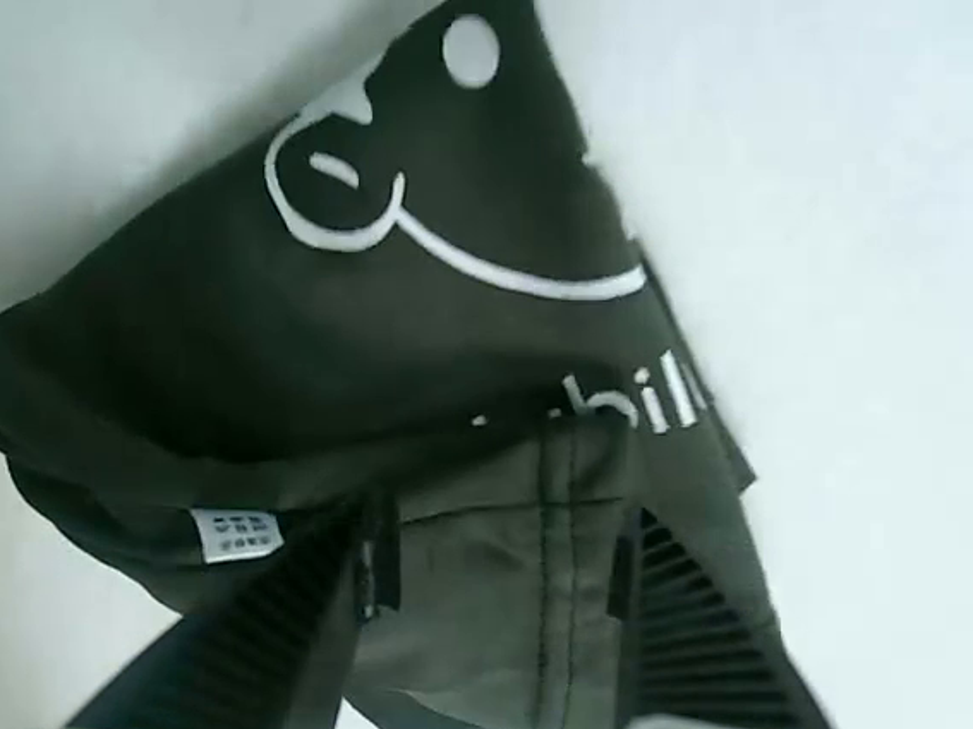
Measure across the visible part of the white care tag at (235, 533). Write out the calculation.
True size ≈ 1.1 cm
Edges: (235, 510), (235, 560)
Size in the image = 560 − 510 = 50 px
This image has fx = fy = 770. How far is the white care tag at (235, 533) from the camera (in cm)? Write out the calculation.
Depth = focal length × true size ÷ size in the image = 770 × 1.1 ÷ 50 = 16.9 cm
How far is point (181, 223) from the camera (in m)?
0.156
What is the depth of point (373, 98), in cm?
15.1
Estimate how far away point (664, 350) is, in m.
0.167
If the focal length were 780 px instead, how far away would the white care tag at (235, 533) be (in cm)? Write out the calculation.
Depth = focal length × true size ÷ size in the image = 780 × 1.1 ÷ 50 = 17.2 cm
